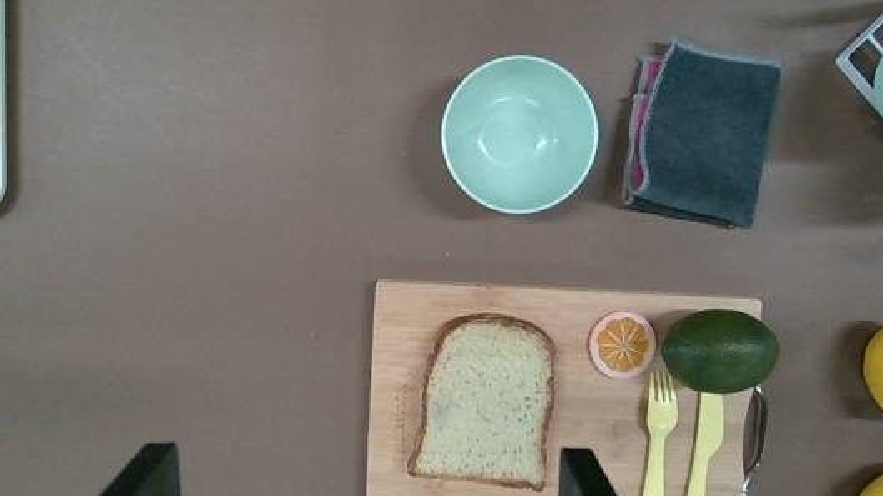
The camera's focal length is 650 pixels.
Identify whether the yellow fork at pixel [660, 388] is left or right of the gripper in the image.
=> right
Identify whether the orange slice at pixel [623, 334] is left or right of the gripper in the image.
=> right
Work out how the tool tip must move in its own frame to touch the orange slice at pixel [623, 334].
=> right: 18.6 centimeters / down: 7.3 centimeters / forward: 36.9 centimeters
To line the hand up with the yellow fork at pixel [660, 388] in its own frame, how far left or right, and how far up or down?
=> right: 21.8 centimeters / down: 11.8 centimeters
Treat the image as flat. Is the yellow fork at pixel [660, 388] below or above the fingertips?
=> above
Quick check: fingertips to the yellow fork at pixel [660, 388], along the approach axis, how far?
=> 36.5 centimeters
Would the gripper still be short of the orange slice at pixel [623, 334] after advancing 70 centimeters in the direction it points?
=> no
